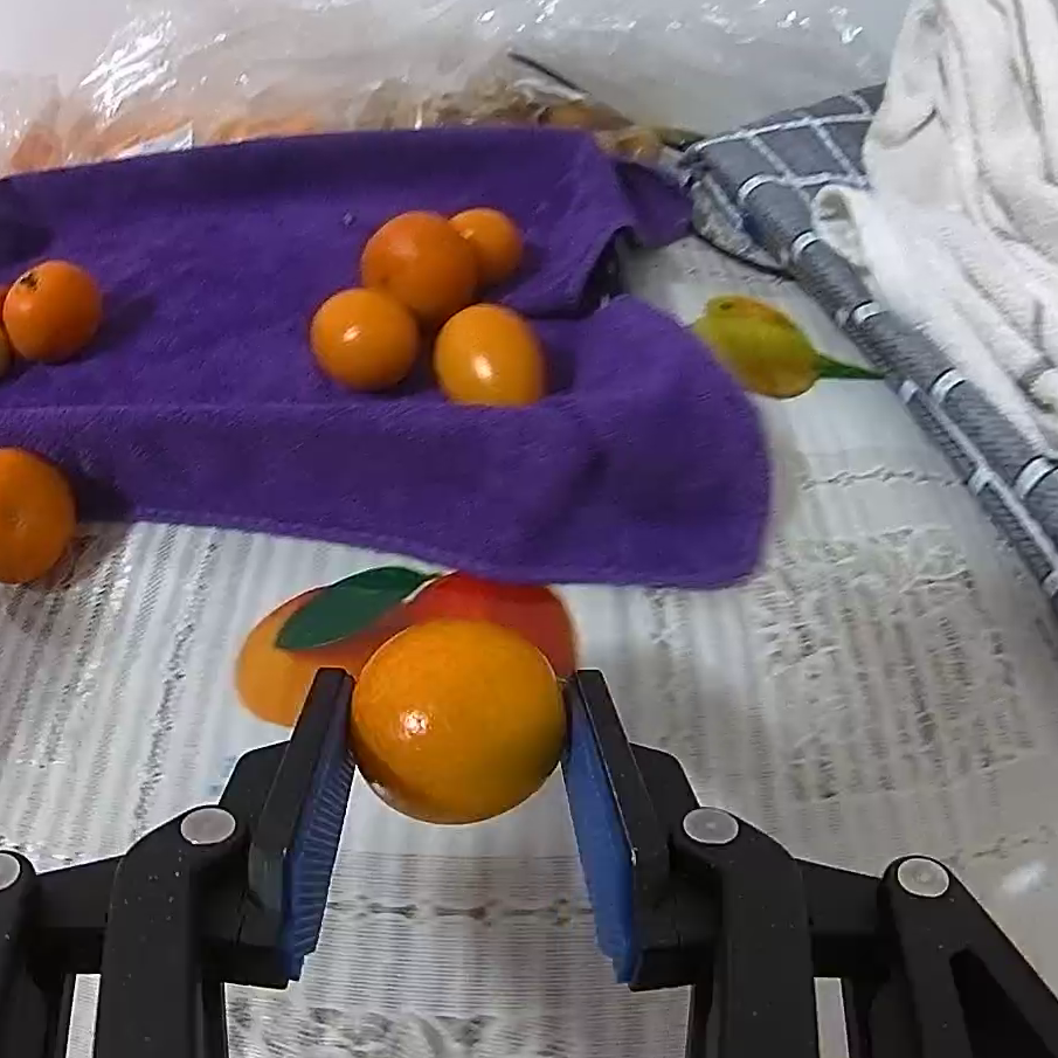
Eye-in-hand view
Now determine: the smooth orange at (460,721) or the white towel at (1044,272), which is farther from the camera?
The white towel.
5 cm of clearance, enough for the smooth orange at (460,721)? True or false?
True.
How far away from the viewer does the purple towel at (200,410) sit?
18.0 cm.
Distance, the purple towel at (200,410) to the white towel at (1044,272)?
27.1 cm.
